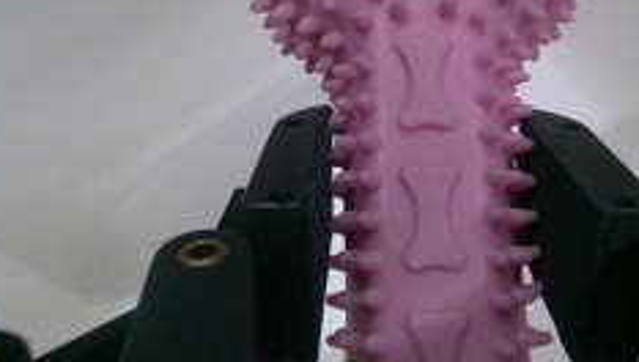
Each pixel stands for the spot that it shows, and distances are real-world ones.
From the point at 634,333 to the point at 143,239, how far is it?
0.23 metres

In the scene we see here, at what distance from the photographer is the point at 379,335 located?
0.240 ft

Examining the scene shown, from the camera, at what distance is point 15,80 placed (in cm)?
19.5

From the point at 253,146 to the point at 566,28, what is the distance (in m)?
0.16

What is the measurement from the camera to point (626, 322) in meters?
0.07

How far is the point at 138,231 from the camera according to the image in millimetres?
273

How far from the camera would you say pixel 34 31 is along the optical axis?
18.5 centimetres

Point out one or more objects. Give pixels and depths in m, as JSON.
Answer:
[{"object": "pink spiky rubber bone", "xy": [423, 108], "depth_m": 0.080}, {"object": "white bin", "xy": [64, 69], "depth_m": 0.204}]

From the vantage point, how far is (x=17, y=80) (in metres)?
0.20

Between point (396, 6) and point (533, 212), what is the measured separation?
35mm

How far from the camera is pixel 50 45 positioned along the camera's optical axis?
19.3cm

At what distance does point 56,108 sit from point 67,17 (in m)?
0.04

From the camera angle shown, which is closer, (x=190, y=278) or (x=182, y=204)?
(x=190, y=278)

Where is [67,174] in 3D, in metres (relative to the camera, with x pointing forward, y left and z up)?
(0.243, 0.098, 0.003)

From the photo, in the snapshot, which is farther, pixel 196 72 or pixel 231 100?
pixel 231 100

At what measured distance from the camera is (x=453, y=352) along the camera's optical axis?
0.07 meters

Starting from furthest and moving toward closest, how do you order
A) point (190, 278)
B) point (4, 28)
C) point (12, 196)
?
1. point (12, 196)
2. point (4, 28)
3. point (190, 278)

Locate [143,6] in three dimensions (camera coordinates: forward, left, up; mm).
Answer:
(203, 59, 59)
